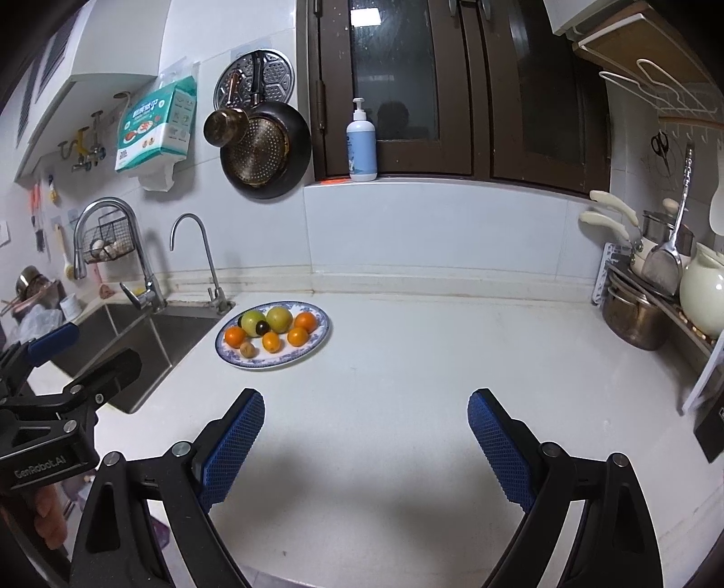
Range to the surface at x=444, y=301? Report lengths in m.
0.592

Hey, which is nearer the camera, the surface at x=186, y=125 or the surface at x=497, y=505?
surface at x=497, y=505

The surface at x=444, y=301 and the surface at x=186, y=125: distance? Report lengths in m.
0.755

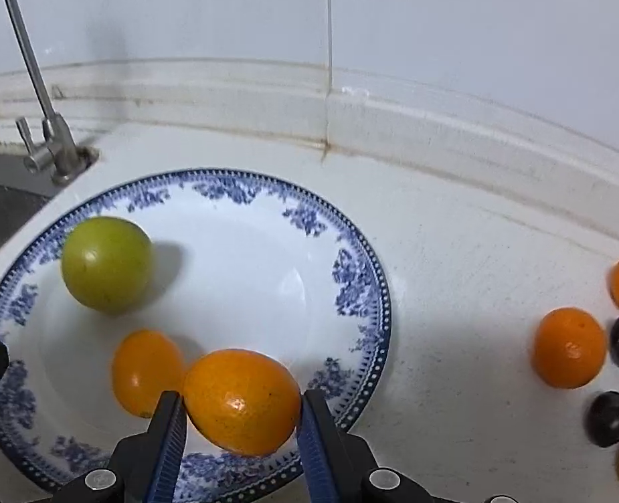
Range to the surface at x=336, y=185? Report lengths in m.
0.287

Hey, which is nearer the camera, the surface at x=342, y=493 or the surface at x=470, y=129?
surface at x=342, y=493

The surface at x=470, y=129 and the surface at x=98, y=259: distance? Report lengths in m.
0.252

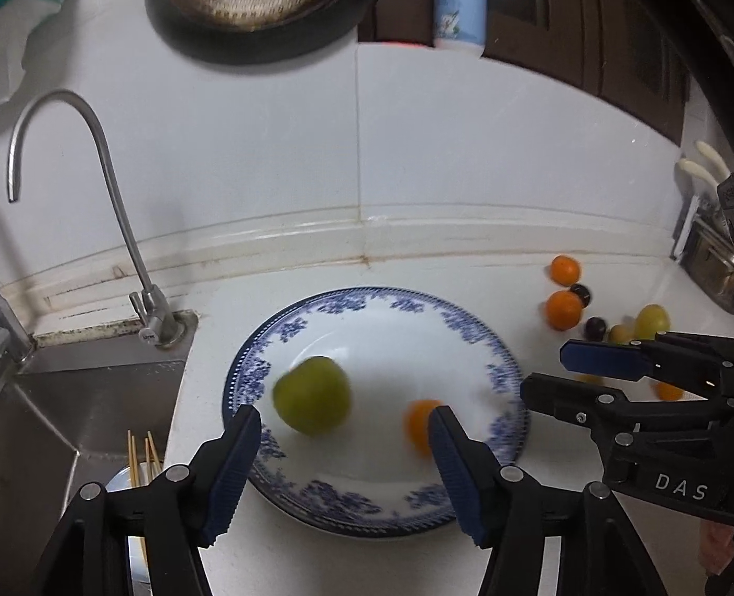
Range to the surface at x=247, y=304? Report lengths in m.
0.310

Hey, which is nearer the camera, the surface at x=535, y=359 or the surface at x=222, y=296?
surface at x=535, y=359

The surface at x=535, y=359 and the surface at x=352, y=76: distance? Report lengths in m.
0.315

